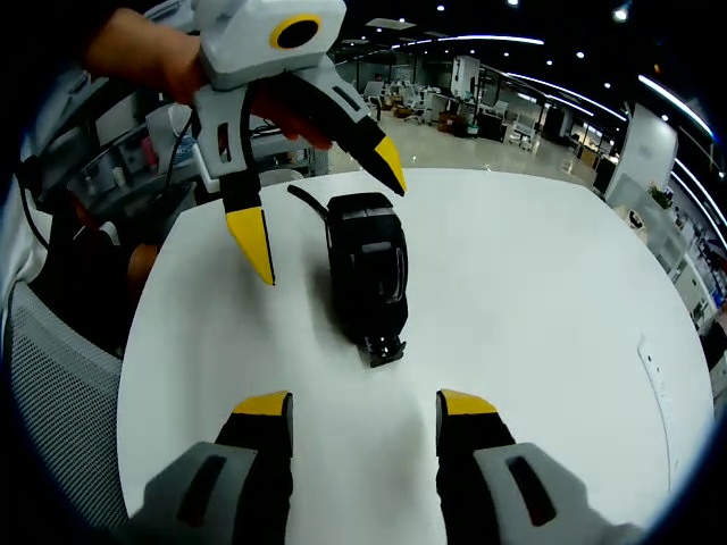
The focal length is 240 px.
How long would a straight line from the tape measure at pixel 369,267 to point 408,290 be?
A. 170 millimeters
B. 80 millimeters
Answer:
B
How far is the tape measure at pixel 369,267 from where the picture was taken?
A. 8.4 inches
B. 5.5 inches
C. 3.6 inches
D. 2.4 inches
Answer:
B
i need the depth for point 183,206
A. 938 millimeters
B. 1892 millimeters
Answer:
A
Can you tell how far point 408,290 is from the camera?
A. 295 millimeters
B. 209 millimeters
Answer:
B
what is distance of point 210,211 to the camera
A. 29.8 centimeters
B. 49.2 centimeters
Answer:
A
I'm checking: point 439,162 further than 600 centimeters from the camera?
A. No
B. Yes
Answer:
A
